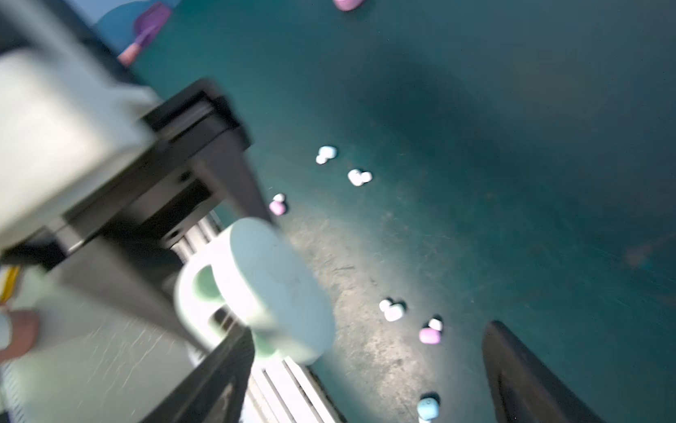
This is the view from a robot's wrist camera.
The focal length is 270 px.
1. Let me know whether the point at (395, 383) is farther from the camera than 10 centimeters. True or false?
True.
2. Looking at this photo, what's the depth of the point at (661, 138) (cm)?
About 23.9 centimeters from the camera.
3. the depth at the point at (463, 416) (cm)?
Roughly 28.9 centimeters from the viewpoint.
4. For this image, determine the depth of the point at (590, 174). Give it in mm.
That's 260 millimeters.
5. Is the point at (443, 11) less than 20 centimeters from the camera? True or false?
False.
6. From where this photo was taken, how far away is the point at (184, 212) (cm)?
Around 15.2 centimeters.
